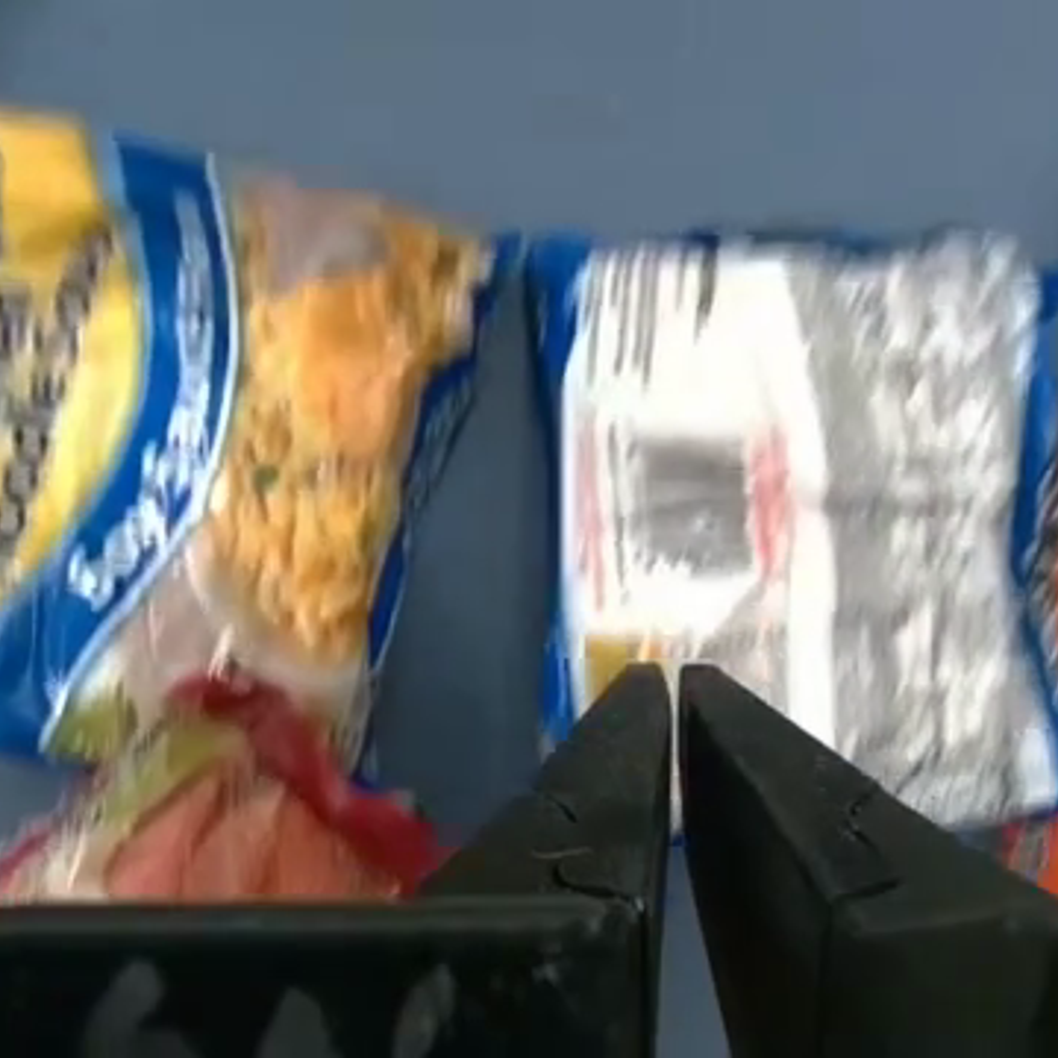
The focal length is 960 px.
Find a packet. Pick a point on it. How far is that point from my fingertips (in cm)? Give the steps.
Where the fingertips would meet: at (675, 704), depth ≈ 11.0 cm
Packet: at (157, 451), depth ≈ 16.8 cm
Forward = object depth - fingertip depth = 16.8 - 11.0 = 5.8 cm
Right of the fingertips ≈ -8.6 cm
Down from the fingertips ≈ -3.4 cm
Distance = √(forward² + right² + down²) = √(5.8² + (-8.6)² + (-3.4)²) = 10.9 cm
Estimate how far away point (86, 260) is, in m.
0.17
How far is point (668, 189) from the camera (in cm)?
21.6
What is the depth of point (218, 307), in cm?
17.2
